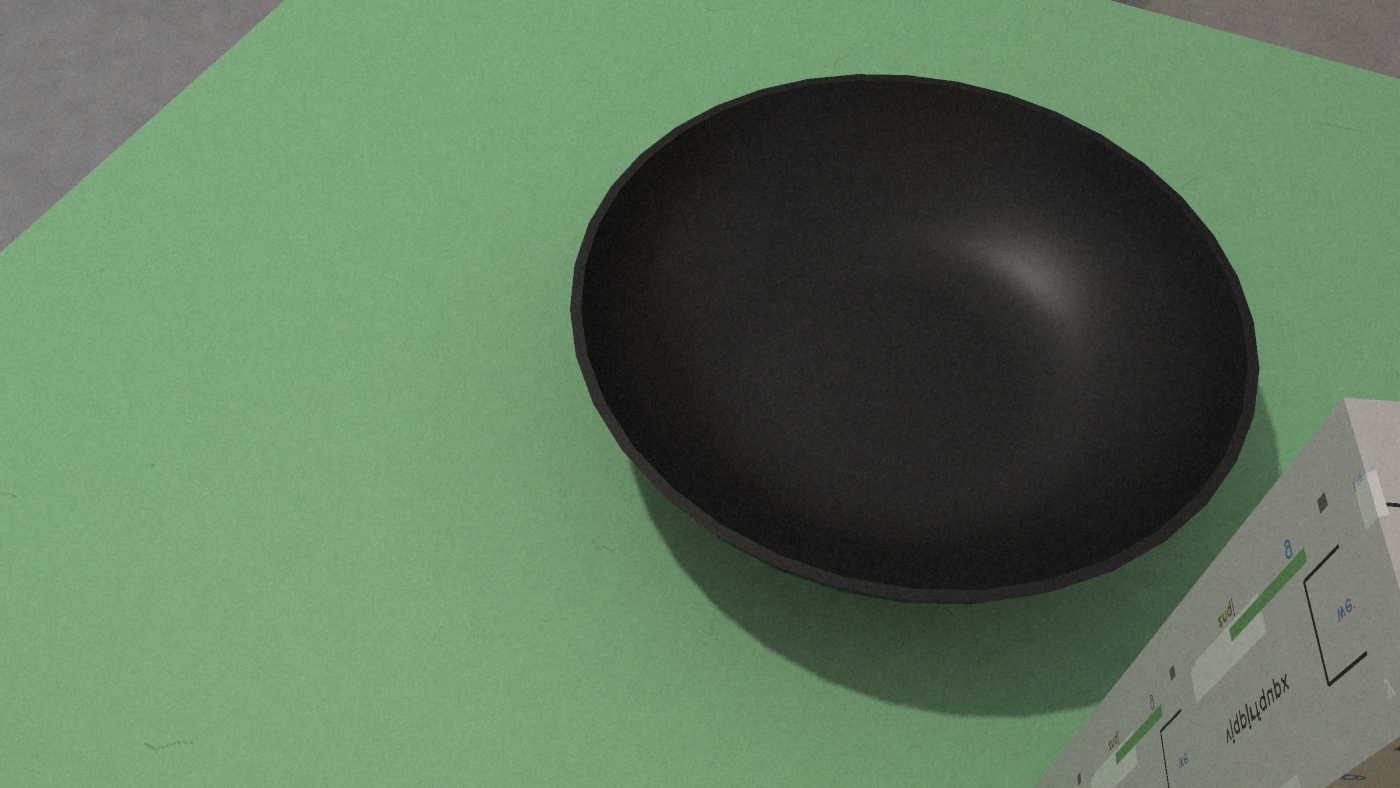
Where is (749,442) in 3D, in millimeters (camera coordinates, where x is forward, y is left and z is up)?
(332, -14, -14)

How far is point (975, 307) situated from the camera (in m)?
0.364

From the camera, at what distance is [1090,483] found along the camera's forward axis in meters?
0.316

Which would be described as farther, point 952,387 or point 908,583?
point 952,387

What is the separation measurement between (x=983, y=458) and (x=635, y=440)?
0.103 meters

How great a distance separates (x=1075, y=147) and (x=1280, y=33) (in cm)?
191.8

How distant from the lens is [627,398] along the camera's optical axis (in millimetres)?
314

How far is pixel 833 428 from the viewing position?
336mm

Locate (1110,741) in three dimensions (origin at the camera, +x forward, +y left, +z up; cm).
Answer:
(21.6, -7.7, -6.5)

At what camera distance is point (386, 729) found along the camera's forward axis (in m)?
0.286

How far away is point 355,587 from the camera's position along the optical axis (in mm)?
309

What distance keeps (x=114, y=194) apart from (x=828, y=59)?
0.260 meters

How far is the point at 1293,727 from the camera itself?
0.147 metres

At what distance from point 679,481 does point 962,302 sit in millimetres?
122

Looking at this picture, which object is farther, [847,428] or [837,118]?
[837,118]

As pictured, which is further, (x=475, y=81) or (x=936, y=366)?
(x=475, y=81)

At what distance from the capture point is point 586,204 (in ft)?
1.292

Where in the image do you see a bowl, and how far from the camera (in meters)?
(914,338), 0.356 meters
